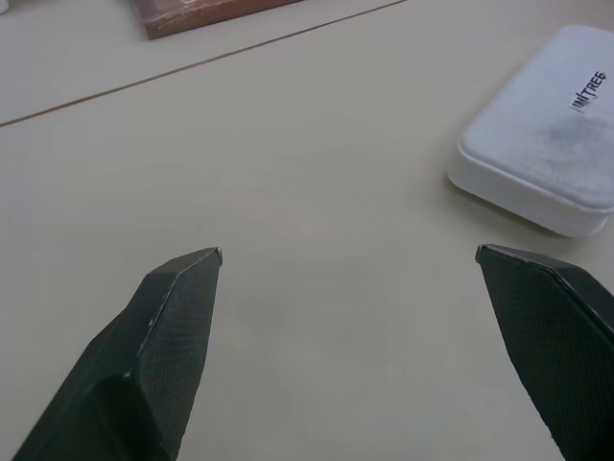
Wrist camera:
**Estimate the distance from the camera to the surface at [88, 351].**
around 0.060m

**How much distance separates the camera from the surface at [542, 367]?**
around 0.072m

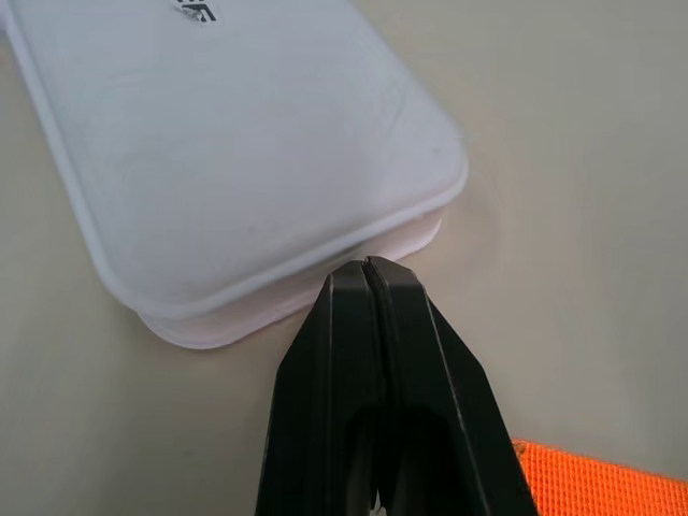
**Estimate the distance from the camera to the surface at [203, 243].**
around 0.084m

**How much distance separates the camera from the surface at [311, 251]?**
around 0.087m

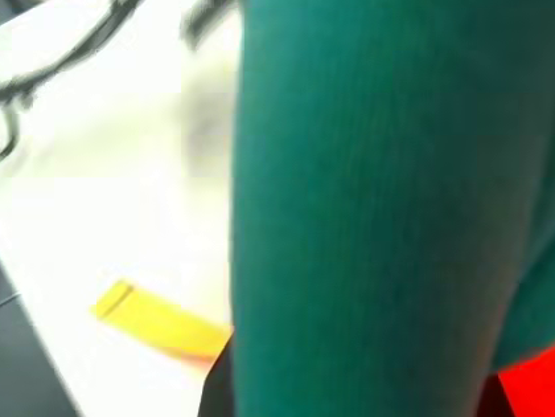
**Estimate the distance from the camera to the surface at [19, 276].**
around 0.334m

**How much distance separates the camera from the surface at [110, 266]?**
around 0.320m

